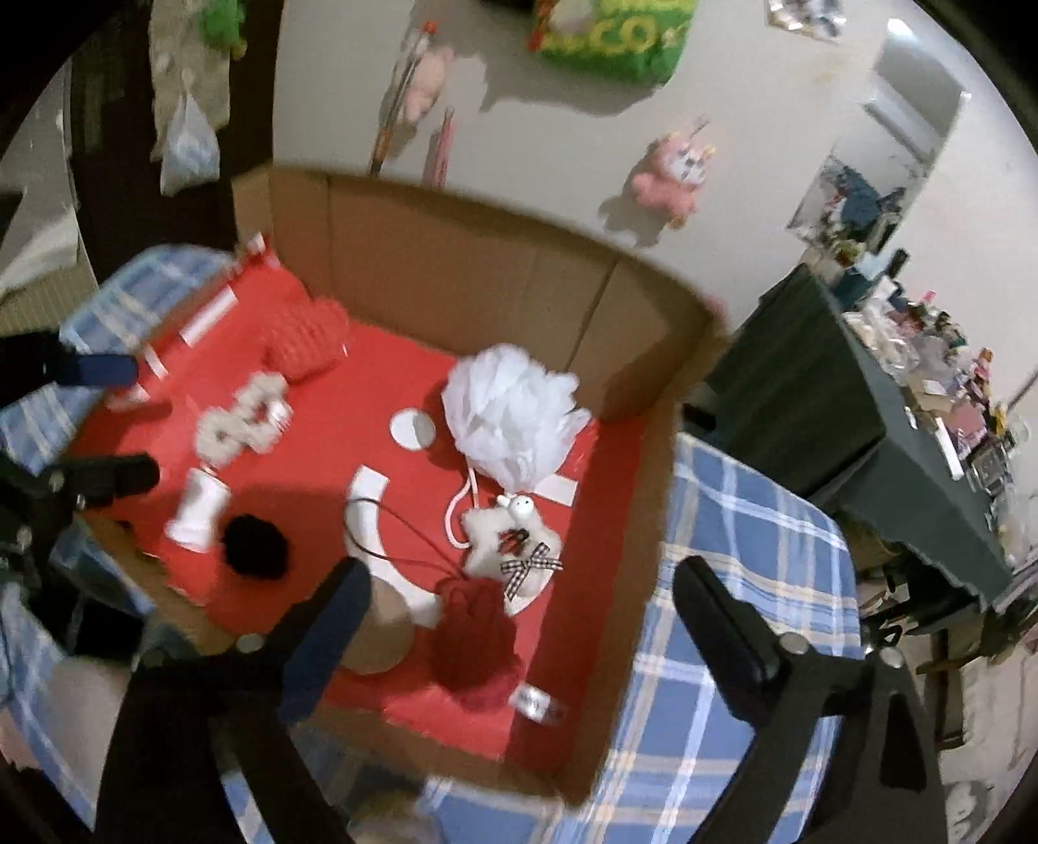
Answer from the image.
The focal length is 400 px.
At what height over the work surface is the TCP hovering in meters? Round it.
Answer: 0.11
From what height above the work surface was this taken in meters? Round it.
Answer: 0.23
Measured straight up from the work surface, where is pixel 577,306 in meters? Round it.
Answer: 0.09
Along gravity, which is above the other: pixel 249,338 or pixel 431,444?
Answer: pixel 249,338
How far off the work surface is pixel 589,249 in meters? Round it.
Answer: 0.13
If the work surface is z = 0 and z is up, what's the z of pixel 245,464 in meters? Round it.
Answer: 0.00
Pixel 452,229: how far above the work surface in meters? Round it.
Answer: 0.11
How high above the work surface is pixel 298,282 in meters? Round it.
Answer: 0.03
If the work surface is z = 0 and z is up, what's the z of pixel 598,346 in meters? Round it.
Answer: 0.06
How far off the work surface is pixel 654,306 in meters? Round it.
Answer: 0.11
